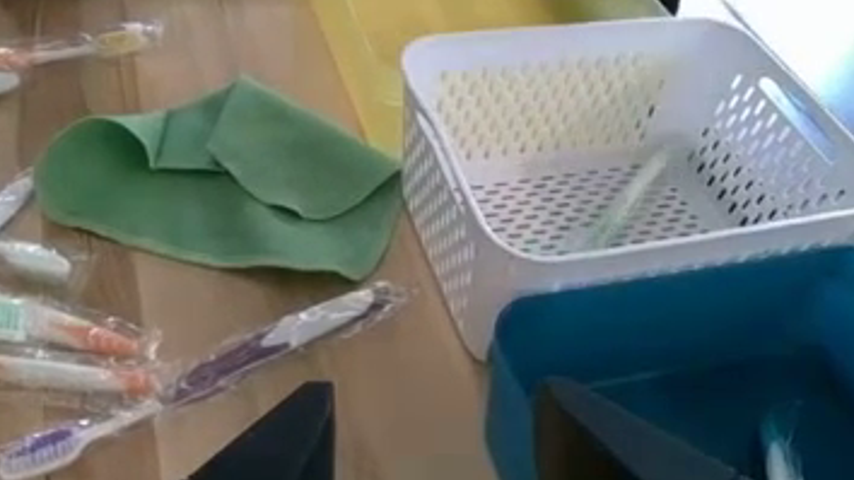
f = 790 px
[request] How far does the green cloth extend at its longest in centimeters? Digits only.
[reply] 17.3
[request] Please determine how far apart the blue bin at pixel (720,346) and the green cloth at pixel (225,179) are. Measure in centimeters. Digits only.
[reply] 25.6
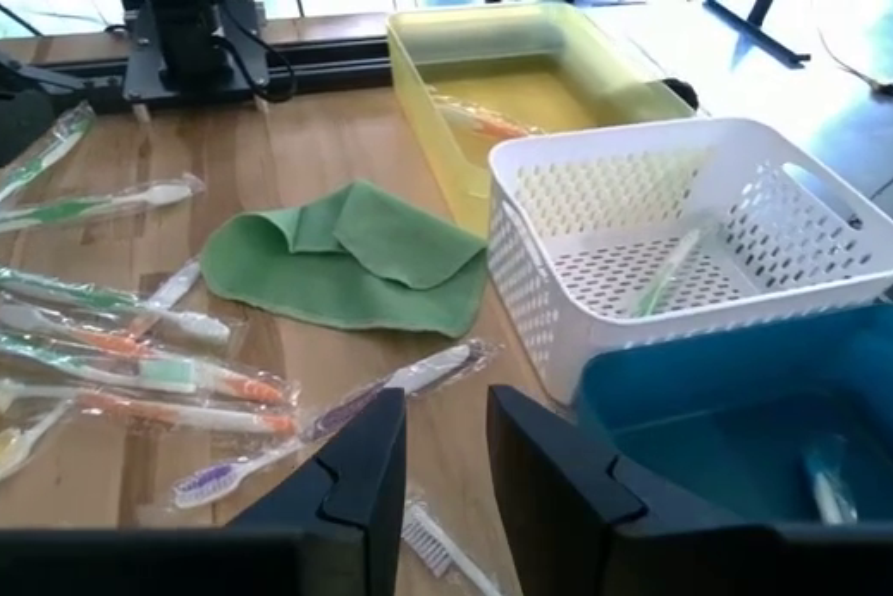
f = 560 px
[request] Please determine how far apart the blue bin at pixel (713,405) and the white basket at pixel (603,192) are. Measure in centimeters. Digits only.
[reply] 14.9
